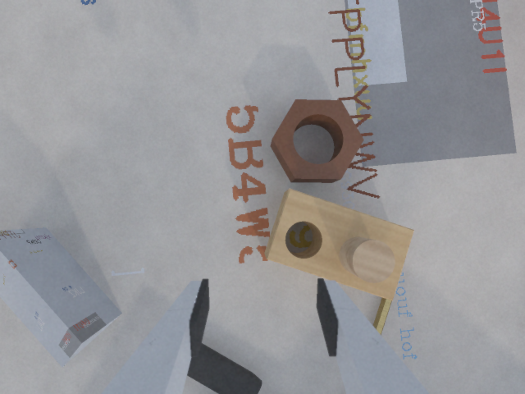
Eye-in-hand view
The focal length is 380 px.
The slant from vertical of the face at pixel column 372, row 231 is 90°.
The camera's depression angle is 87°.
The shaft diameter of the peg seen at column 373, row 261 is 17 mm.
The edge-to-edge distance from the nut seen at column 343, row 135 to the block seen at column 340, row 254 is 6 mm.
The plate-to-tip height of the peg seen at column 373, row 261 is 23 mm.
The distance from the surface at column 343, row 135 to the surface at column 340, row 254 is 57 mm.
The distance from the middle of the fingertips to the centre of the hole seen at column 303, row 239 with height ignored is 25 mm.
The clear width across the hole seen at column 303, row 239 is 17 mm.
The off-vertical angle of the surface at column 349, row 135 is 90°.
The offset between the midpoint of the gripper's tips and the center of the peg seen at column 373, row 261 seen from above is 45 mm.
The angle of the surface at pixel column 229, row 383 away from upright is 90°.
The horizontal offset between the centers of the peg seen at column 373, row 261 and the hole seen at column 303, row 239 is 26 mm.
